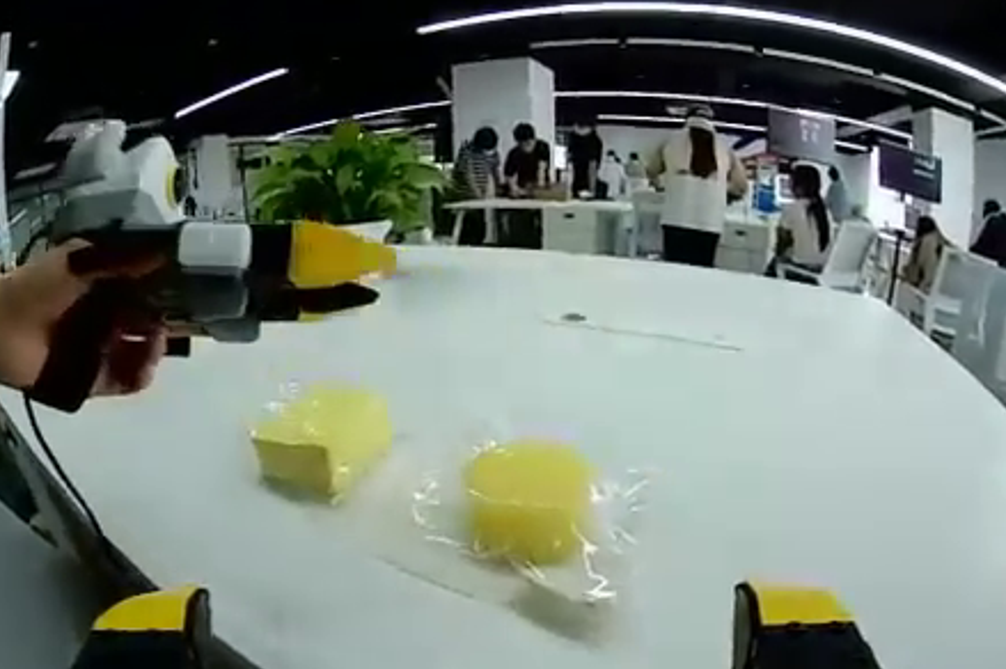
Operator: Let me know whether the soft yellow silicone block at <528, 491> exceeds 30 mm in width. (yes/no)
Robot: yes
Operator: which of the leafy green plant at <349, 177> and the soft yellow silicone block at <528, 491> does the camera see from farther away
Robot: The leafy green plant.
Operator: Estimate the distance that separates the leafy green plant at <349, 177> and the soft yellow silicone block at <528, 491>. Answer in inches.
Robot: Approximately 26.7 in.
